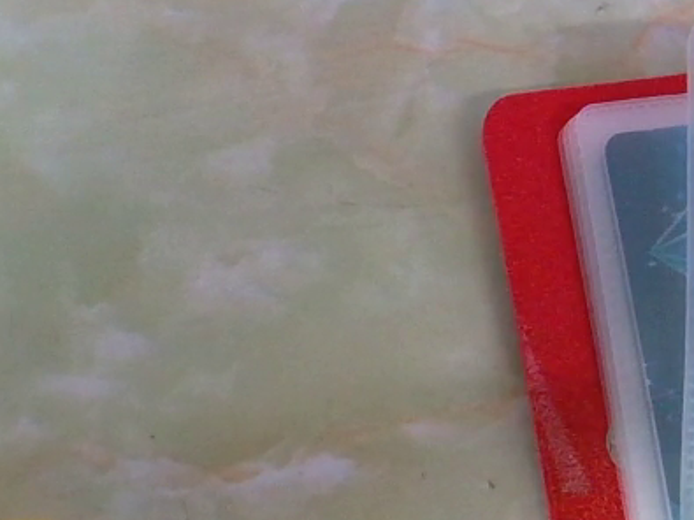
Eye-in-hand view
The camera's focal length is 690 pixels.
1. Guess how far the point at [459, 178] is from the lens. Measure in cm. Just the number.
10.9
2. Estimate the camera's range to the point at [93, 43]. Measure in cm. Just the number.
11.5
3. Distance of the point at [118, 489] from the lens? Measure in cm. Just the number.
9.9
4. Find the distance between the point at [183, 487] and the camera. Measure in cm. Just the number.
9.9
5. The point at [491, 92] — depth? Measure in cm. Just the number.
11.3
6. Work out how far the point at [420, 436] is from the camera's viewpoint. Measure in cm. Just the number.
10.0
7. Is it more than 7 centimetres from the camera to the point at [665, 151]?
yep
